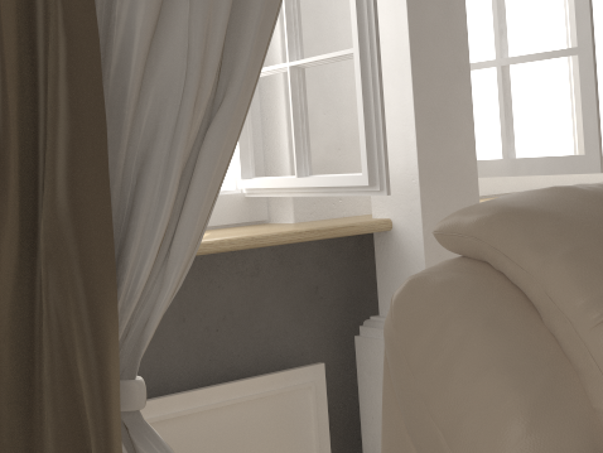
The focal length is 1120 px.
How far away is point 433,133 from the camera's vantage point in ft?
9.14

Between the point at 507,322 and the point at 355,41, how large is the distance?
3.29ft

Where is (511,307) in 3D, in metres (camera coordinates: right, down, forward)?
(0.31, 0.12, 1.63)

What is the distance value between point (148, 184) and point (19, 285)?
27 centimetres

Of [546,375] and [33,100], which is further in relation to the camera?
[33,100]

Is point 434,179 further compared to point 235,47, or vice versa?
point 434,179

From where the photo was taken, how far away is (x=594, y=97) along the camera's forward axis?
2.81m

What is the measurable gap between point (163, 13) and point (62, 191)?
41 cm

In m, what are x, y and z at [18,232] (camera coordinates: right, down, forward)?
(-0.45, 0.01, 1.82)

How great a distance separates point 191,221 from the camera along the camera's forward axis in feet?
6.54

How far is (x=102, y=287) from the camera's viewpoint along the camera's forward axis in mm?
1837

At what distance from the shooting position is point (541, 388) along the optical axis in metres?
1.52

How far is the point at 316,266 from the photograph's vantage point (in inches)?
119

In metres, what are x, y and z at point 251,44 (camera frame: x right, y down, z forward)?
(-0.09, -0.33, 2.06)

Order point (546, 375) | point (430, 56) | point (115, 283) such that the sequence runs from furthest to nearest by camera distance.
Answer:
point (430, 56) > point (115, 283) > point (546, 375)

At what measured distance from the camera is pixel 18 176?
181 centimetres

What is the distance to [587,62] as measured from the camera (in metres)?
2.82

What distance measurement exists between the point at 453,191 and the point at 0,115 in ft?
4.46

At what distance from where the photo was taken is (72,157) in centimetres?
181

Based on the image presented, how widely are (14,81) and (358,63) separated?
865 mm

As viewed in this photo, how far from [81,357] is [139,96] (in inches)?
18.5

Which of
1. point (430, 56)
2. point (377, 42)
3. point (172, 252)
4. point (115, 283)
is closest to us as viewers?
point (115, 283)

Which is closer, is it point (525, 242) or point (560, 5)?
point (525, 242)
